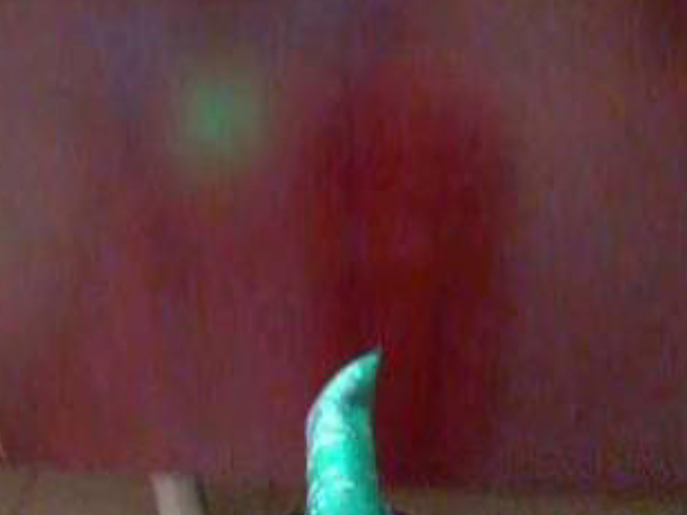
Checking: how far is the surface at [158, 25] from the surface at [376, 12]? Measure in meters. 0.123
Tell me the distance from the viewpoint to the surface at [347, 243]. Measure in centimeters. 46.8
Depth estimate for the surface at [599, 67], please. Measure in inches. 16.1
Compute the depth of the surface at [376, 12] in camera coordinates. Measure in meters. 0.402
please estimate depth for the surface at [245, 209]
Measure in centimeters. 46.1
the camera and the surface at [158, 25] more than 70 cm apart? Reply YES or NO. NO
